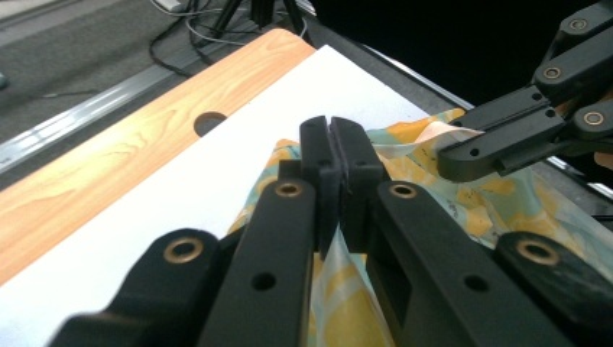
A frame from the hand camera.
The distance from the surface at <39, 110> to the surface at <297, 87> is 1.040 metres.
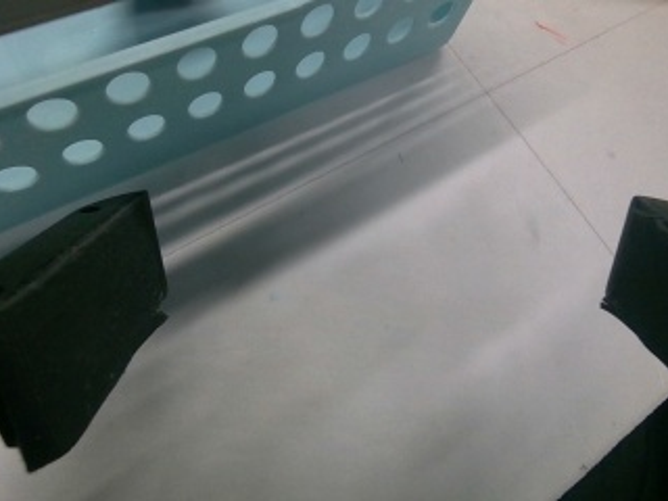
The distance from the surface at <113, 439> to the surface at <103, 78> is 0.080 metres.
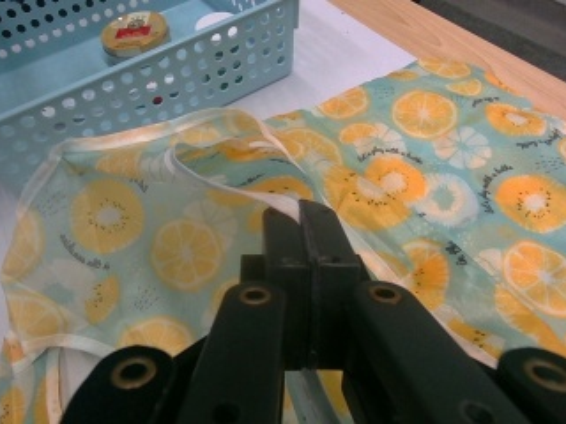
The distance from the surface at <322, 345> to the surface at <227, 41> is 0.275 metres.
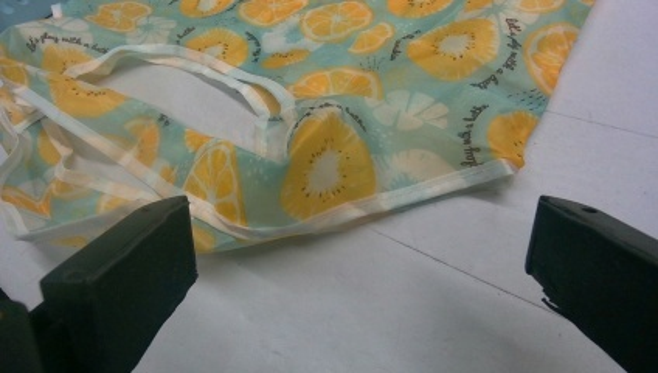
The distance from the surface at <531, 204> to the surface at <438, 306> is 0.058 metres.
